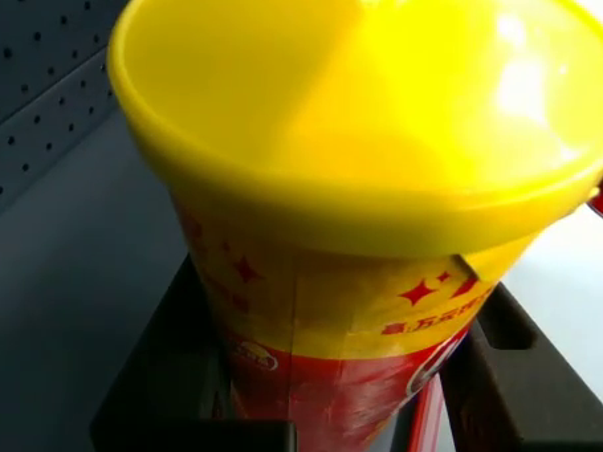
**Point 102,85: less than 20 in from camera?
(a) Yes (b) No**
(a)

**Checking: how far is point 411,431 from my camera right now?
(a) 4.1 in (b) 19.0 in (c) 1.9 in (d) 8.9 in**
(d)

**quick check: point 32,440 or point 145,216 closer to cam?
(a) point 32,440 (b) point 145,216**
(a)

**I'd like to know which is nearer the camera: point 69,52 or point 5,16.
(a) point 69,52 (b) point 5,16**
(b)

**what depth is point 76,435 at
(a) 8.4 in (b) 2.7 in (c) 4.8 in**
(a)

